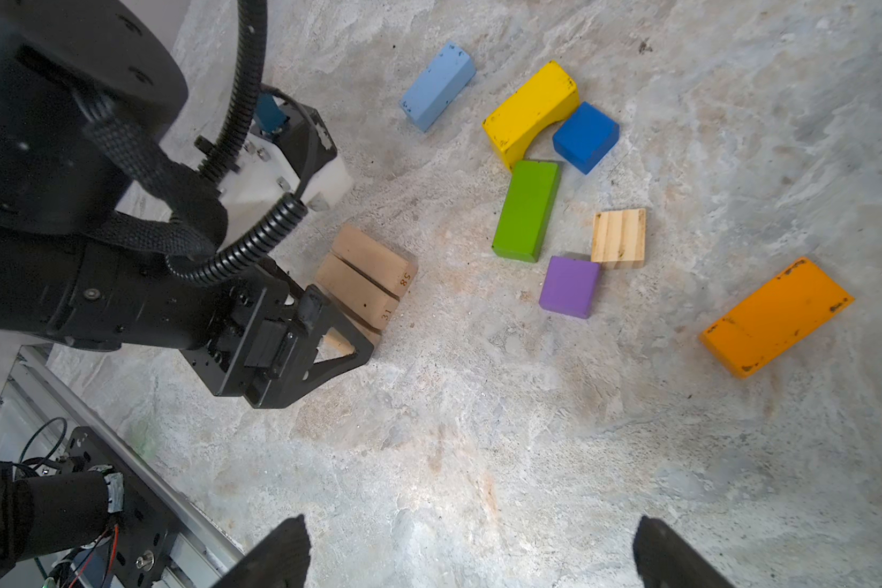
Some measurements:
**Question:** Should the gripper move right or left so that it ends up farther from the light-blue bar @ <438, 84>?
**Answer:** right

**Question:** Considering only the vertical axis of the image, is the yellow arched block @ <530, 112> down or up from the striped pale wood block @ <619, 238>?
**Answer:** up

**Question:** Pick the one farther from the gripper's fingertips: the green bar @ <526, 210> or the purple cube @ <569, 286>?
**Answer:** green bar

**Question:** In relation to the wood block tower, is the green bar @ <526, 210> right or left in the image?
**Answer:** right

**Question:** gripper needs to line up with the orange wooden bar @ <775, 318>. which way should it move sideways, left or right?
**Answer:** right

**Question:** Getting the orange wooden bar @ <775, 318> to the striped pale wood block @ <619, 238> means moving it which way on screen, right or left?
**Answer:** left

